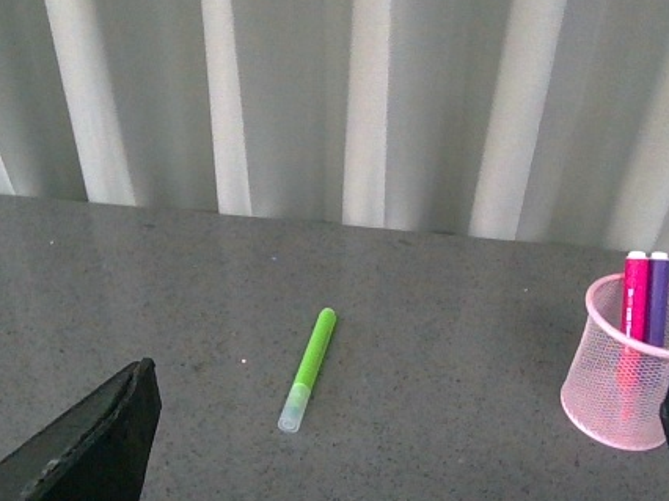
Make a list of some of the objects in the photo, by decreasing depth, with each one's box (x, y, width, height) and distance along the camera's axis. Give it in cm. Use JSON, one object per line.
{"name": "green marker", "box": [278, 308, 58, 124], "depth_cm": 45.7}
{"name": "pink marker", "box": [617, 251, 32, 170], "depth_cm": 43.9}

